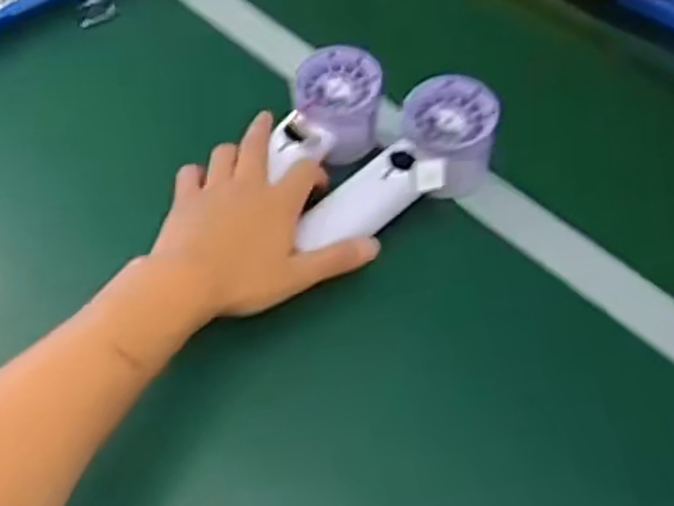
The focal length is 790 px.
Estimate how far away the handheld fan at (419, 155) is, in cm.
56.6
